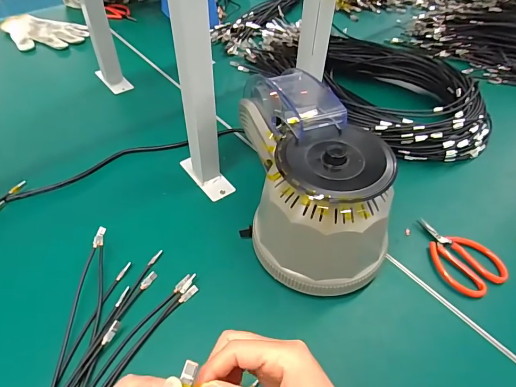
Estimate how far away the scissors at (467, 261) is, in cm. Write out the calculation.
Opposite edges: (417, 221), (507, 280)
Actual span across the line of sight ~ 13.3 cm
Span in pixels = sqrt((507 - 417)**2 + (280 - 221)**2) = 108 px
Focal length ~ 360 px
Distance from the camera = focal length * actual span / span in pixels = 360 * 13.3 / 108 = 44.3 cm
